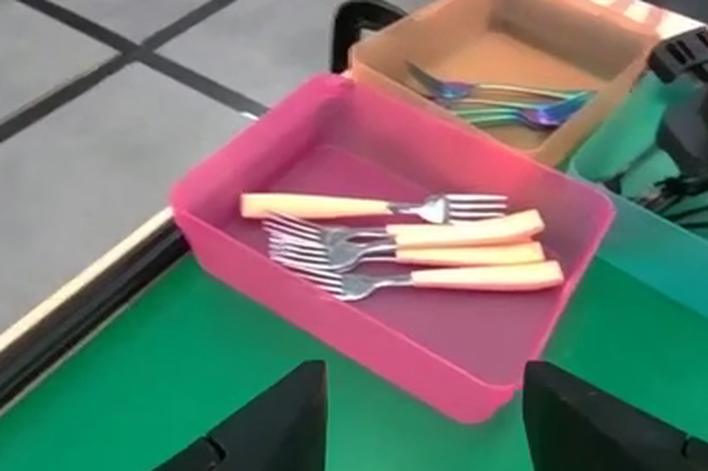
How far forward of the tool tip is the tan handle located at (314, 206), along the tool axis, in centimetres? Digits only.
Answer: 35.8
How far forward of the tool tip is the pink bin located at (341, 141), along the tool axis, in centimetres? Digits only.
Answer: 43.7
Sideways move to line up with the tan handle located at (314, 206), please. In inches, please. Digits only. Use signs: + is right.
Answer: -2.2
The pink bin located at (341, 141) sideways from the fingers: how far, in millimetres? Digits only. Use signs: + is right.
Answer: -37
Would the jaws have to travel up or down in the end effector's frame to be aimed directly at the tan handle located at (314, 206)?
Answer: down
